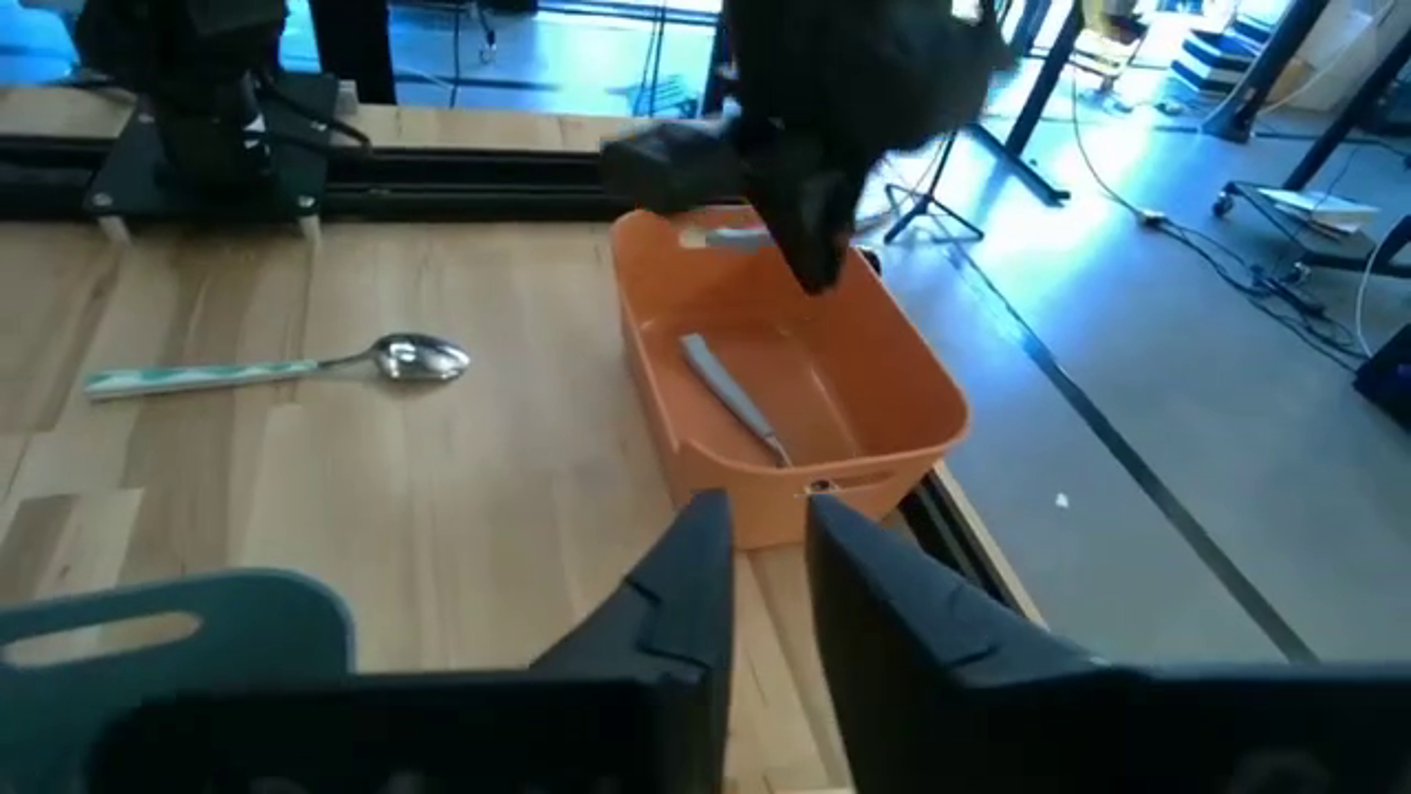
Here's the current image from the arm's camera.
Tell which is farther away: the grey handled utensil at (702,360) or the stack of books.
The stack of books.
